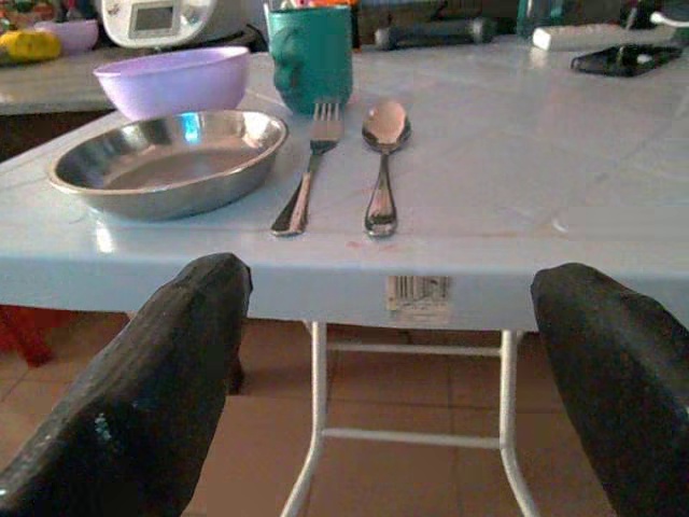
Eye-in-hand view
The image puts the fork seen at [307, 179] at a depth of 0.283 meters.
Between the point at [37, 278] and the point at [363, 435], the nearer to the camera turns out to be the point at [37, 278].
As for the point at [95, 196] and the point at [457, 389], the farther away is the point at [457, 389].
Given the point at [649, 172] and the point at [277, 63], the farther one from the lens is the point at [277, 63].
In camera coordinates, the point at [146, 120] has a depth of 0.345 meters.
